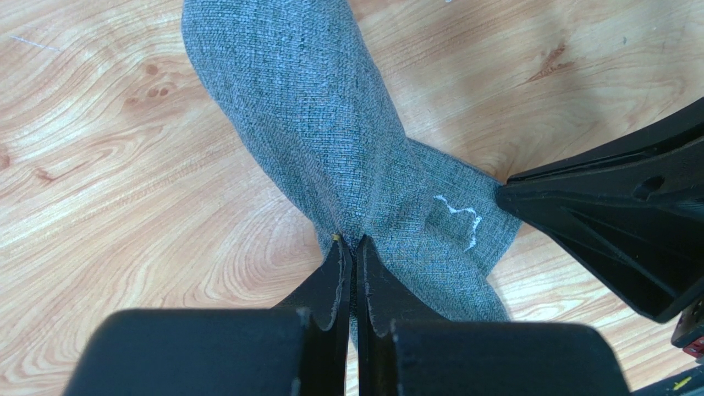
How far away from the viewer does the napkin seen at (306, 99) sit? Answer: 118 mm.
What's the depth to point (526, 191)? Answer: 158 mm.
is point (434, 153) behind point (366, 274) depth-wise
Answer yes or no. Answer: Yes.
Say whether point (388, 86) is located less than 130 mm from the camera that shot this. Answer yes or no. Answer: No.
